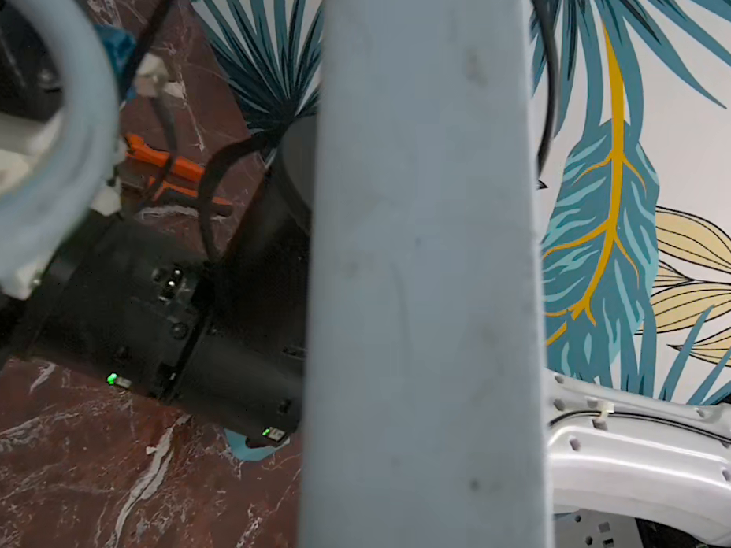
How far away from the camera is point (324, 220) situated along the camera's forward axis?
0.206 feet

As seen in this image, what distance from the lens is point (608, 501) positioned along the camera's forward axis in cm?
27.2

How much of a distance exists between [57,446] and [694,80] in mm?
696

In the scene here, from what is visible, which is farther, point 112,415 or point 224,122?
point 224,122

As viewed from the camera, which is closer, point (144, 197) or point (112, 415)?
point (112, 415)

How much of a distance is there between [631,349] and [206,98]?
626 mm

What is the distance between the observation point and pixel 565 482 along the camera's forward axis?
0.857 ft

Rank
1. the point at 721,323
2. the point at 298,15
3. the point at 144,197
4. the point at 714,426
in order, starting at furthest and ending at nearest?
the point at 298,15 → the point at 721,323 → the point at 144,197 → the point at 714,426

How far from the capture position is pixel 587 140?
631 mm

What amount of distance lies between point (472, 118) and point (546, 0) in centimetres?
65.9

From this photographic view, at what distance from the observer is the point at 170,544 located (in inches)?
17.14

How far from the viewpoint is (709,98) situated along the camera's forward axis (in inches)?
22.59

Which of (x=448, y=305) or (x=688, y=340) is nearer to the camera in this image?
(x=448, y=305)

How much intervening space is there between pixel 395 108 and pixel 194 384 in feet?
0.532

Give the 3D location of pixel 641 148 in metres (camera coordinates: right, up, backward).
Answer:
(0.333, 0.140, -0.611)

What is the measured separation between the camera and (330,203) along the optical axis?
0.063 meters

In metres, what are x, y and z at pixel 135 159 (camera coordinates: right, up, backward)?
(-0.222, 0.104, -0.546)

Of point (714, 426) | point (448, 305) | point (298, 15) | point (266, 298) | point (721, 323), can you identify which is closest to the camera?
point (448, 305)

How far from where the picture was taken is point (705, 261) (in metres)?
0.609

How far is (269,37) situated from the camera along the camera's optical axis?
2.506 ft

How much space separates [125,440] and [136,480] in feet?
0.101

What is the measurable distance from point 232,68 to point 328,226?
80.4 cm

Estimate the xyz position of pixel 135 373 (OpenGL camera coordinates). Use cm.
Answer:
(-8.1, -3.4, -19.6)
